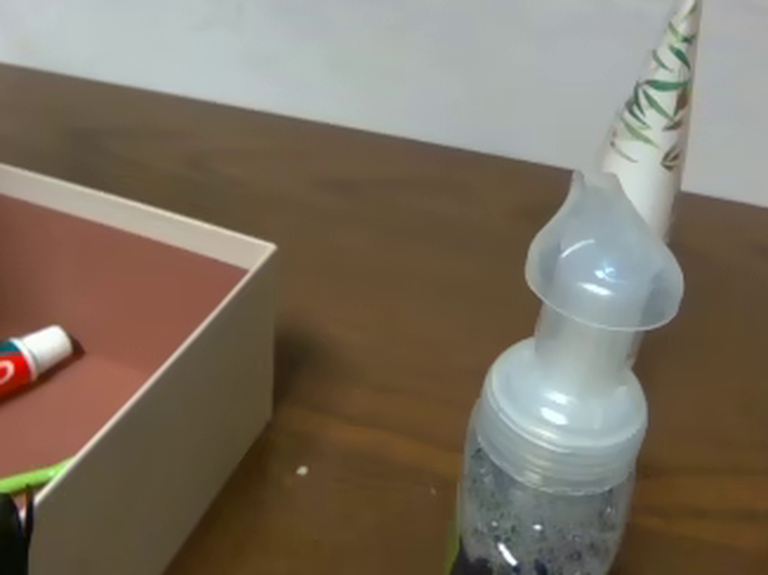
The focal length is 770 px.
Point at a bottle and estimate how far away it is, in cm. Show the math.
Position in the image: (559, 413)
Edge pixels: (470, 428), (633, 469)
Apparent size = √((633 - 470)² + (469 - 428)²) = 168 px
Physical size ≈ 3.9 cm
Distance = focal length × physical size / apparent size = 770 × 3.9 / 168 = 17.9 cm
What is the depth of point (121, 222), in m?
0.32
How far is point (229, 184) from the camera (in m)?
0.52
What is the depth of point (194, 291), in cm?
32.8
